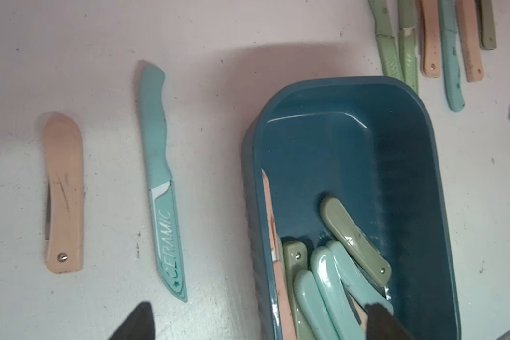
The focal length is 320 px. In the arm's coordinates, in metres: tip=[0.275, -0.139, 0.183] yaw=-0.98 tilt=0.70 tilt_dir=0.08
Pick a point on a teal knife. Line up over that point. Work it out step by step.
Teal knife: at (160, 180)
Spot straight below the gripper: (174, 237)
Error right in the image ≈ -0.012 m
Error up in the image ≈ 0.040 m
Image right, in the arm's axes = (cos(yaw), sin(yaw)) = (cos(-0.98), sin(-0.98)) = (0.557, -0.830)
Image up, in the arm's axes = (-sin(yaw), cos(yaw)) = (0.830, 0.557)
Move = error right * image right + error up * image up = -0.012 * (0.557, -0.830) + 0.040 * (0.830, 0.557) = (0.027, 0.032) m
Goal = tip + move = (0.275, -0.139) + (0.027, 0.032) = (0.302, -0.107) m
Distance to move = sqrt(0.027^2 + 0.032^2) = 0.042 m
Already lined up (within 0.02 m)? 0.042 >= 0.02, so no
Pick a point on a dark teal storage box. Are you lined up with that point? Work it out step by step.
Dark teal storage box: at (340, 137)
Spot straight below the gripper: (174, 237)
Error right in the image ≈ 0.149 m
Error up in the image ≈ 0.077 m
Image right, in the arm's axes = (cos(yaw), sin(yaw)) = (cos(-0.98), sin(-0.98)) = (0.557, -0.830)
Image up, in the arm's axes = (-sin(yaw), cos(yaw)) = (0.830, 0.557)
Move = error right * image right + error up * image up = 0.149 * (0.557, -0.830) + 0.077 * (0.830, 0.557) = (0.147, -0.081) m
Goal = tip + move = (0.275, -0.139) + (0.147, -0.081) = (0.422, -0.220) m
Distance to move = sqrt(0.147^2 + (-0.081)^2) = 0.168 m
Lined up (within 0.02 m)? 0.168 >= 0.02, so no
